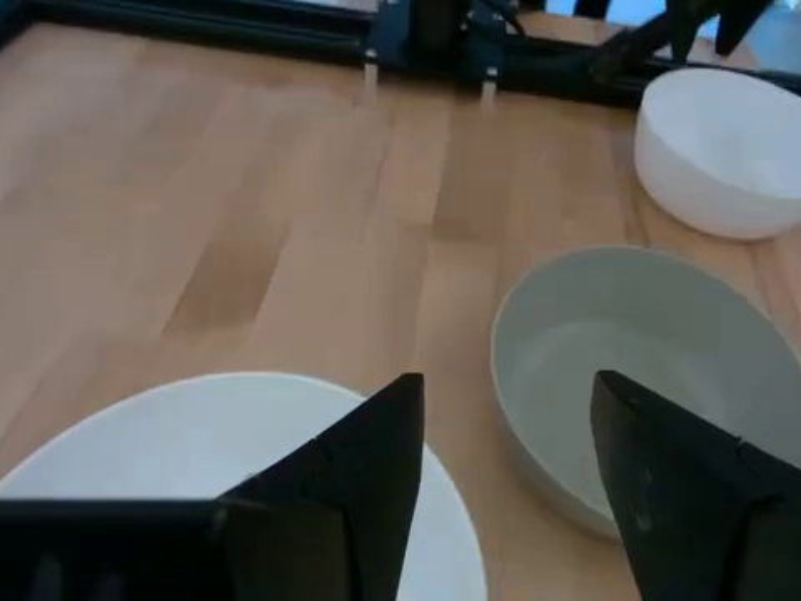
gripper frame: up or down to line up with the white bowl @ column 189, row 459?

Down

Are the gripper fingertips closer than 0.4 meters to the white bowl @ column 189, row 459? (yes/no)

Yes

